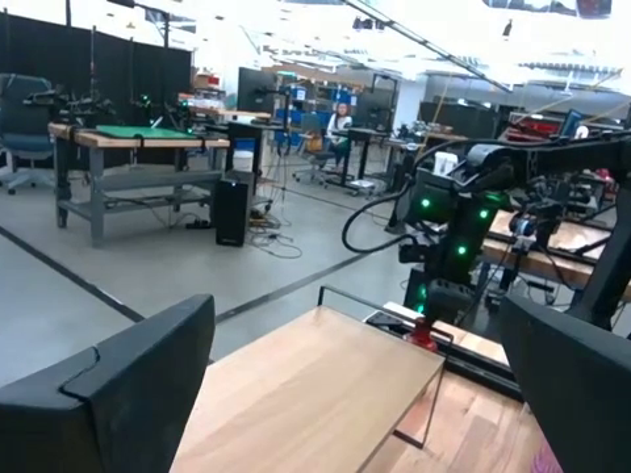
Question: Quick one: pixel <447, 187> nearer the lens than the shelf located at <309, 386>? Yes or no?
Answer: No

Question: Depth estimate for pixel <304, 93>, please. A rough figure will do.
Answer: 5.4 m

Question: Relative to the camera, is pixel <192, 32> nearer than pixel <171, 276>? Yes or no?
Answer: No

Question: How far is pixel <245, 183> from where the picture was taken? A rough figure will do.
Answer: 3.6 m

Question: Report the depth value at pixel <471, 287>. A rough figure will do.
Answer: 0.6 m

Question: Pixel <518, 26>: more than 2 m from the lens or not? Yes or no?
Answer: Yes

